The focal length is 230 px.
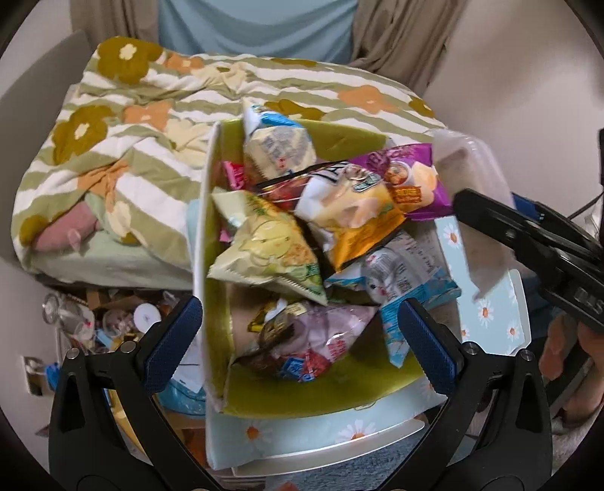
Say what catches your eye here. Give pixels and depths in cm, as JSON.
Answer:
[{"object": "green box", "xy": [264, 397], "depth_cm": 15.4}]

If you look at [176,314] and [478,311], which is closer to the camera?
[176,314]

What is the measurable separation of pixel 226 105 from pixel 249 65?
287mm

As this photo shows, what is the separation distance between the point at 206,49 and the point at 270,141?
1.402m

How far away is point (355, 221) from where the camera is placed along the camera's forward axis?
0.187 metres

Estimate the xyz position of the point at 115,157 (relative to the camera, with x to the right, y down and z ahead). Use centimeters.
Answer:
(-52.2, -21.4, 47.4)

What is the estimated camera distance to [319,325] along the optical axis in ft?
0.597

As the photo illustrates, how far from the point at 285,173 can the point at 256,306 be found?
6.55 inches

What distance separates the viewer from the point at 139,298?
0.700m

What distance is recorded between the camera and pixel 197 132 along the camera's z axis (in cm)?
60.5

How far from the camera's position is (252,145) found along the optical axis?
0.175m

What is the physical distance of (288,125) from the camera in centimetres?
21.7

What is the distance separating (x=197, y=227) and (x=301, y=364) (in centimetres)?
14.3

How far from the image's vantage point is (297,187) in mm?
195

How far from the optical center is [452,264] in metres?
0.377

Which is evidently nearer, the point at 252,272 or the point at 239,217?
the point at 252,272

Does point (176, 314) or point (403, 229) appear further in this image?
point (403, 229)

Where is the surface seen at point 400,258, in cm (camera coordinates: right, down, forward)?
(9.5, 2.5, 20.6)
